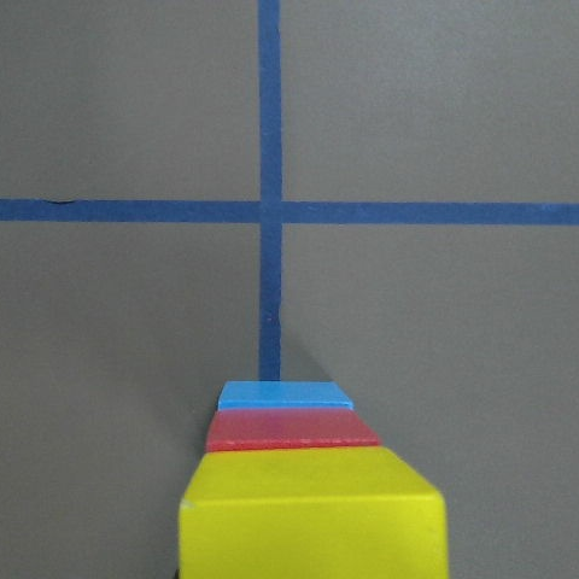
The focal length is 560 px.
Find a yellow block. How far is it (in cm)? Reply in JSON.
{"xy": [319, 513], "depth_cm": 11.9}
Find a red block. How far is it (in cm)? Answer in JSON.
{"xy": [250, 428], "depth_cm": 17.7}
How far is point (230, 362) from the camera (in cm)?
25.6
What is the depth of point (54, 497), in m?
0.256
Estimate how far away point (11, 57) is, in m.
0.257
